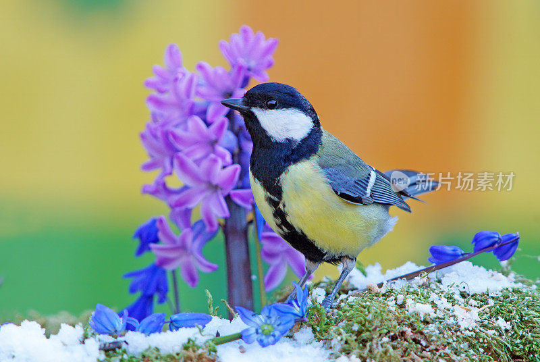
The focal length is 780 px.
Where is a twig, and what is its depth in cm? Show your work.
Pixel: (447, 264)
Endpoints: (378, 286), (518, 237)
Apparent size = sqrt((518 - 378)**2 + (286 - 237)**2) = 148 px
Real size ~ 6.6 cm
Distance from the camera = focal length * real size / apparent size = 780 * 6.6 / 148 = 34.8 cm
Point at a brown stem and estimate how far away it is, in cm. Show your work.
Pixel: (237, 248)
Endpoints: (231, 111), (231, 317)
Apparent size = 317 - 111 = 206 px
Real size ~ 9.9 cm
Distance from the camera = focal length * real size / apparent size = 780 * 9.9 / 206 = 37.5 cm
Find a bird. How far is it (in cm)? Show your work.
Pixel: (316, 182)
Endpoints: (246, 92), (371, 244)
Apparent size = sqrt((371 - 246)**2 + (244 - 92)**2) = 197 px
Real size ~ 9.1 cm
Distance from the camera = focal length * real size / apparent size = 780 * 9.1 / 197 = 36.0 cm
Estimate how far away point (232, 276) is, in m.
0.374
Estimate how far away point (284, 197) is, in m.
0.351
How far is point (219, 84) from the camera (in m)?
0.366
